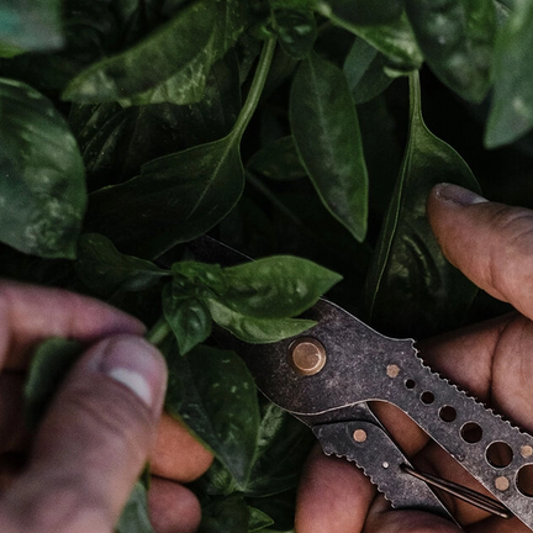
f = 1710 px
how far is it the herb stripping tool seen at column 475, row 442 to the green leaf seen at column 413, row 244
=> 5.3cm
